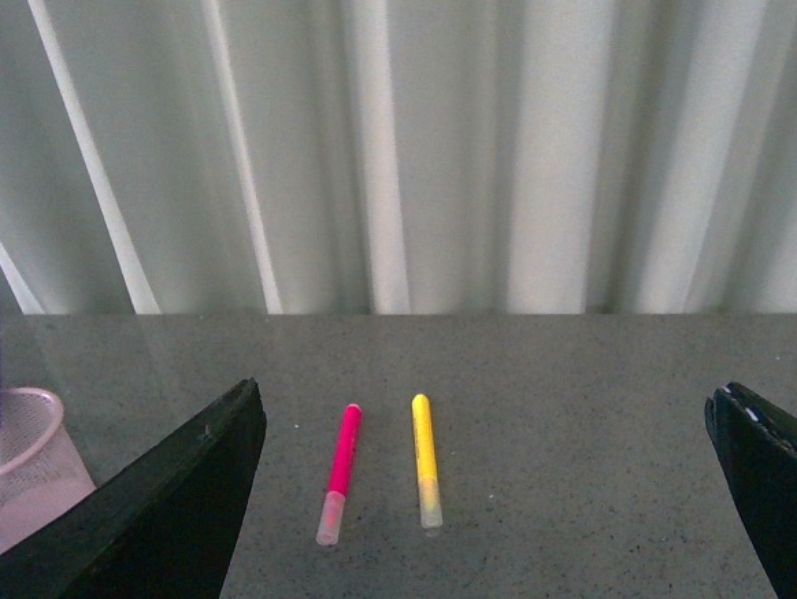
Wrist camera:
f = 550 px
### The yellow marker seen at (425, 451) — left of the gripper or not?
Yes.

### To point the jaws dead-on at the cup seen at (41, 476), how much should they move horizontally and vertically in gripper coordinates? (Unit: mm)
259 millimetres to the left / 214 millimetres down.

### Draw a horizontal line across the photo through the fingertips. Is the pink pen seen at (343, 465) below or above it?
Below.

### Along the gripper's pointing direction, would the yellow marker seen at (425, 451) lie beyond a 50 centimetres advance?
No.

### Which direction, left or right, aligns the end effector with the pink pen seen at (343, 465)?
Left.

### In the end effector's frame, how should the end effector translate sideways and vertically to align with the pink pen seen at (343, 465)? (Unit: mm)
82 millimetres to the left / 282 millimetres down.

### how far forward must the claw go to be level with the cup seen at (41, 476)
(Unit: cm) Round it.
~16 centimetres.

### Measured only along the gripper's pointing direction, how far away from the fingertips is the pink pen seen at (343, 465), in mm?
~228 millimetres.

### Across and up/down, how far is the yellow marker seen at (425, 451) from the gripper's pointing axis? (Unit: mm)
16 millimetres to the left / 281 millimetres down.

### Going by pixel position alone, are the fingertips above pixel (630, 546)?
Yes.

